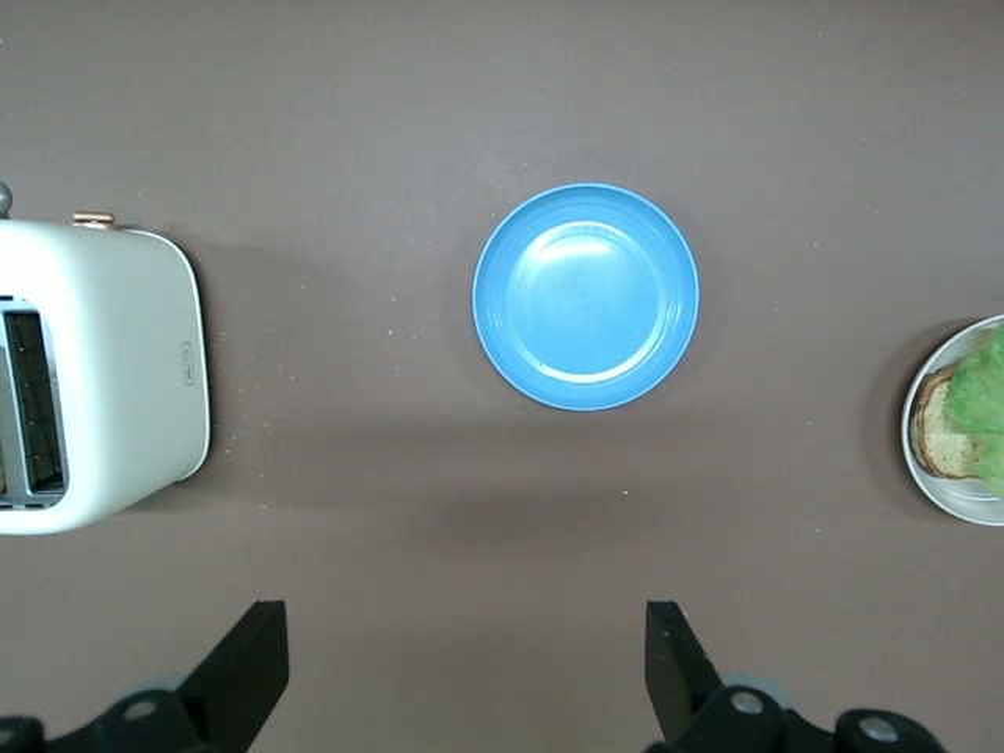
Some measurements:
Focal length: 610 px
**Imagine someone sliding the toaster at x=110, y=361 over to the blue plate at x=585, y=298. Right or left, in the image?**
right

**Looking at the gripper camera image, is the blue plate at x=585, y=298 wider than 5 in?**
yes

